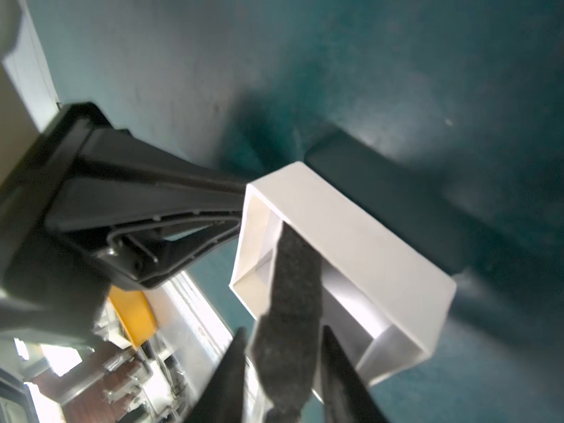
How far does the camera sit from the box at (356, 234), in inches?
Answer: About 3.4 in.
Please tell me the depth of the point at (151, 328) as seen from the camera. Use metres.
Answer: About 0.614 m.
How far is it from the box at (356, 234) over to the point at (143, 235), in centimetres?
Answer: About 10.1 cm.
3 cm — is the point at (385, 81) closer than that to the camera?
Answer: Nope.
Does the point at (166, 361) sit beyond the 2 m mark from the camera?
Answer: Nope.
